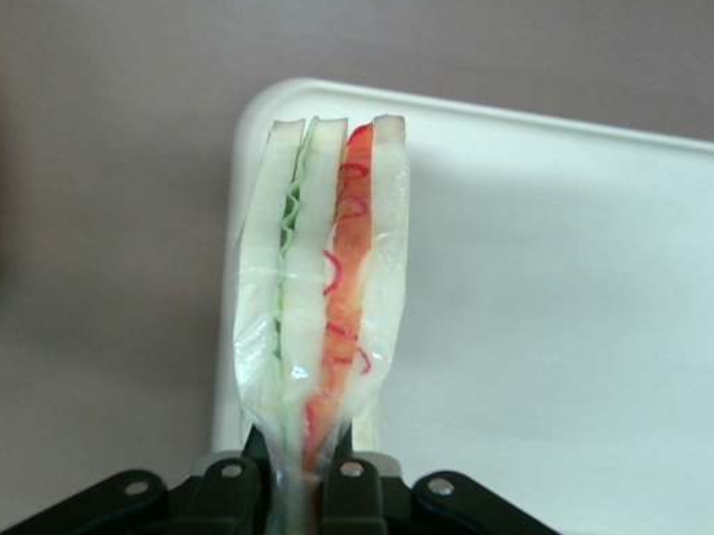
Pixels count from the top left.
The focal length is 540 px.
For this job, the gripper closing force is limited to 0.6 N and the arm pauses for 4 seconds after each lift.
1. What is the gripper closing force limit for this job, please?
The gripper closing force is limited to 0.6 N.
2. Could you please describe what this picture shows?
A black gripper holds a sandwich in clear wrapping, with green and orange-red filling, over a white tray on a grey-brown surface.
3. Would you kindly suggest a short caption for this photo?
Gripper holding a wrapped sandwich
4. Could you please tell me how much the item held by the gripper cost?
Sorry, the photo can't show its price.
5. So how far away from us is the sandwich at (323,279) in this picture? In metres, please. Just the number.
0.131
